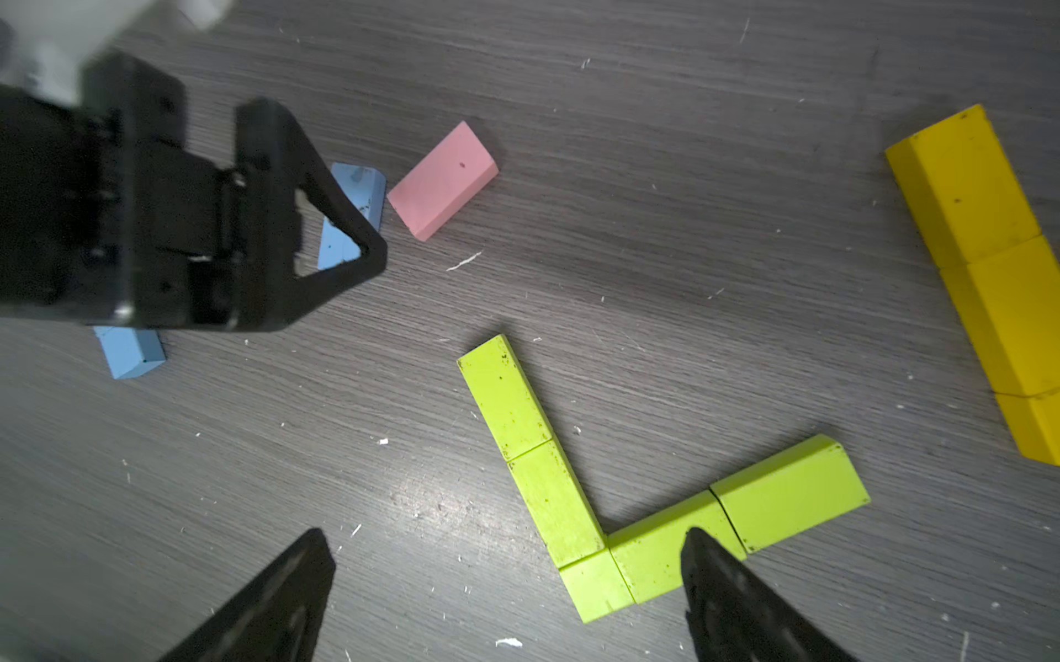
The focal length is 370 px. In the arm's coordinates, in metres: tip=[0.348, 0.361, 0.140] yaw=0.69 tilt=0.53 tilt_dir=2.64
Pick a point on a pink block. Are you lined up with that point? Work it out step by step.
Pink block: pixel (450, 175)
Going straight down, the gripper lands at: (558, 439)
Gap right in the image ≈ -0.061 m
Gap up in the image ≈ 0.137 m
Image right, in the arm's axes = (cos(yaw), sin(yaw)) = (cos(0.69), sin(0.69)) = (0.771, 0.637)
Image up, in the arm's axes = (-sin(yaw), cos(yaw)) = (-0.637, 0.771)
Move = gap right × image right + gap up × image up = -0.061 × (0.771, 0.637) + 0.137 × (-0.637, 0.771) = (-0.134, 0.067) m
Target = tip + move = (0.348, 0.361) + (-0.134, 0.067) = (0.214, 0.428) m
Distance to move = √((-0.134)² + 0.067²) = 0.150 m
Lined up (within 0.02 m)? 0.150 ≥ 0.02, so no
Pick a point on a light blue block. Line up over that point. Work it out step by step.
Light blue block: pixel (134, 352)
Going straight down, the gripper lands at: (558, 439)
Gap right in the image ≈ -0.290 m
Gap up in the image ≈ 0.041 m
Image right, in the arm's axes = (cos(yaw), sin(yaw)) = (cos(0.69), sin(0.69)) = (0.771, 0.637)
Image up, in the arm's axes = (-sin(yaw), cos(yaw)) = (-0.637, 0.771)
Move = gap right × image right + gap up × image up = -0.290 × (0.771, 0.637) + 0.041 × (-0.637, 0.771) = (-0.250, -0.153) m
Target = tip + move = (0.348, 0.361) + (-0.250, -0.153) = (0.098, 0.208) m
Distance to move = √((-0.250)² + (-0.153)²) = 0.293 m
Lined up to begin with (within 0.02 m)? 0.293 ≥ 0.02, so no
